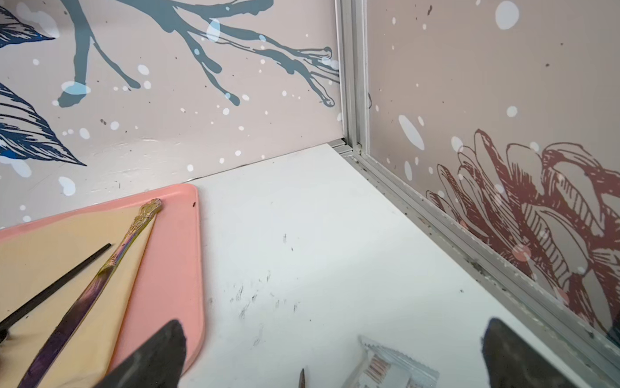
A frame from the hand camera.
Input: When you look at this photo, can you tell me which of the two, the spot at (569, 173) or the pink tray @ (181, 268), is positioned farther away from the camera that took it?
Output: The pink tray @ (181, 268).
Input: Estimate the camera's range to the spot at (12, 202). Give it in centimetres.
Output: 46.2 centimetres.
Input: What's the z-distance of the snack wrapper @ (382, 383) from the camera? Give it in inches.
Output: 7.8 inches.
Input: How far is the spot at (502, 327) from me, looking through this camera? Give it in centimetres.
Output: 9.0 centimetres.
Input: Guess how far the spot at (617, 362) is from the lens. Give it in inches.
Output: 9.7 inches.
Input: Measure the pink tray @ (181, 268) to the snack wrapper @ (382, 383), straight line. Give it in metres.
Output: 0.216 metres.
